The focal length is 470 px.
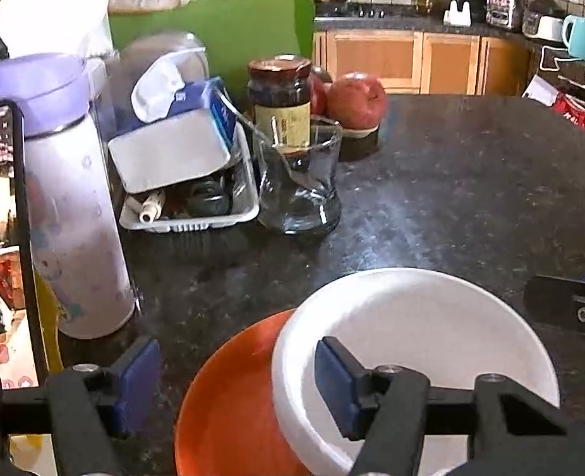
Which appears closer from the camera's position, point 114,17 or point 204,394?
point 204,394

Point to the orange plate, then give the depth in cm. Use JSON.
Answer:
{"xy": [227, 413], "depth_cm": 24.4}

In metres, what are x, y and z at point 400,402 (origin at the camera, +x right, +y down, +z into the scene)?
(0.022, 0.032, 0.086)

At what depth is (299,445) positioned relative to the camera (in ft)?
0.515

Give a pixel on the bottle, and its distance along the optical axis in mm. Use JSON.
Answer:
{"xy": [72, 217], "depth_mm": 260}

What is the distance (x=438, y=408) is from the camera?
3.57 inches

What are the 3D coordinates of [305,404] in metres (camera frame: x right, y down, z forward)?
(0.006, 0.067, 0.183)

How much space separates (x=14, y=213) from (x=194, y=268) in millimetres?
198

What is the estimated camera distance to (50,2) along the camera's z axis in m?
0.359

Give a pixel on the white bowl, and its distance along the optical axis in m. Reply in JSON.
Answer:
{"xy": [417, 330], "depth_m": 0.229}

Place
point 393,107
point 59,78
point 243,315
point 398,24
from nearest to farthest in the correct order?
point 59,78, point 243,315, point 393,107, point 398,24

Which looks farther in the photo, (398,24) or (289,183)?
(398,24)

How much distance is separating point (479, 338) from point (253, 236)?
0.245m

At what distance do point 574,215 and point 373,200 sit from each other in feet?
0.760

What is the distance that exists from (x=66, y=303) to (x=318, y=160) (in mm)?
241

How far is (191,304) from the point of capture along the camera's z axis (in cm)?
34.4

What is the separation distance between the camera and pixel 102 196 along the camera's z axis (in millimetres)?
278

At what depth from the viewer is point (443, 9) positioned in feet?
9.005

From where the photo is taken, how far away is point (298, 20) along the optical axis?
0.671 m

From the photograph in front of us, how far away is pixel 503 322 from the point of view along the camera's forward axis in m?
0.211
